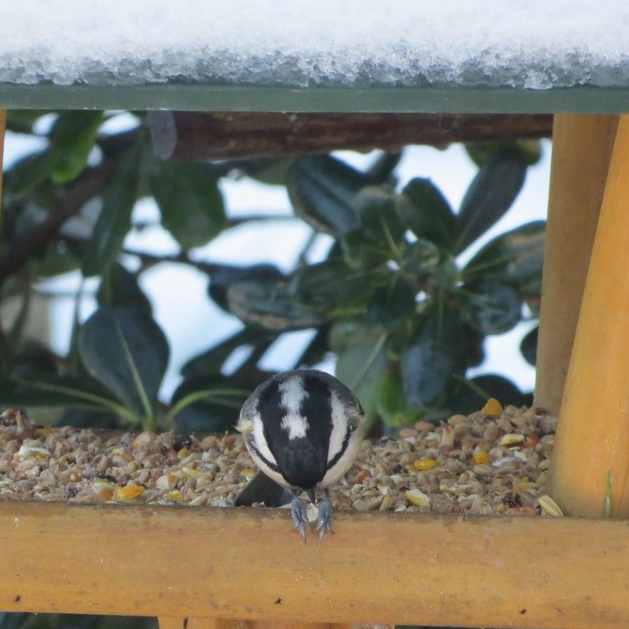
Please estimate how far the green leaf at <114, 217> lies from the black and white bird at <300, 442>. Answer in inches. Round it. Somewhere around 11 inches.
What's the black and white bird at <300, 442>'s width, in inches? Round it. The black and white bird at <300, 442>: about 2 inches.
Let me know the depth of the black and white bird at <300, 442>. Answer in inches. Round it. Estimated at 26 inches.
